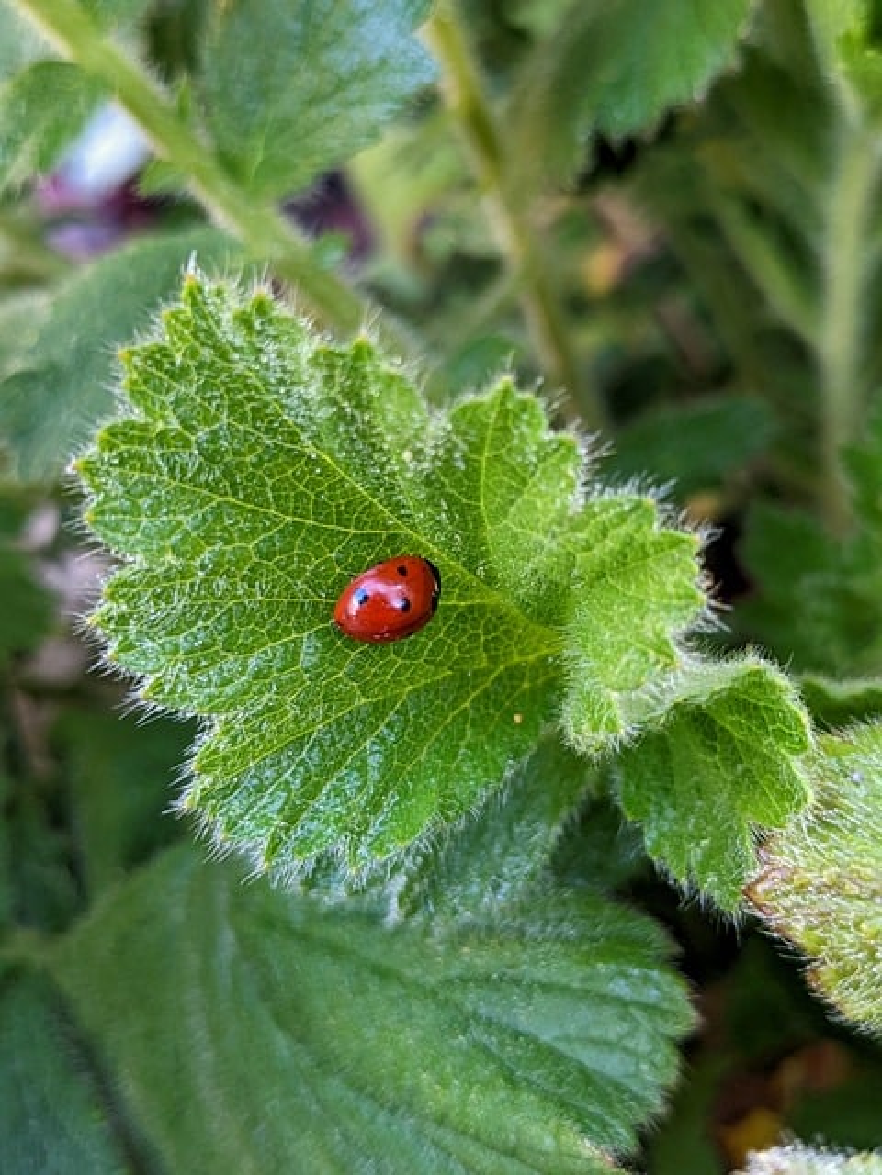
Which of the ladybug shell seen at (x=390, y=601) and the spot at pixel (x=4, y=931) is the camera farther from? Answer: It's the spot at pixel (x=4, y=931).
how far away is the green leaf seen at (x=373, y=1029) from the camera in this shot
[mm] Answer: The camera is 139 mm from the green leaf seen at (x=373, y=1029).
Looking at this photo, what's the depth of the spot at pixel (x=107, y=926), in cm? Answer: I'd say 16.1 cm.
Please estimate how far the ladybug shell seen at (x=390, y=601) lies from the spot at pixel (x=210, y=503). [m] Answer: roughly 0.013 m
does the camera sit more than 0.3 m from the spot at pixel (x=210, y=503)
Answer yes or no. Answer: No
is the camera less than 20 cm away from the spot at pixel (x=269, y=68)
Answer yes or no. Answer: Yes
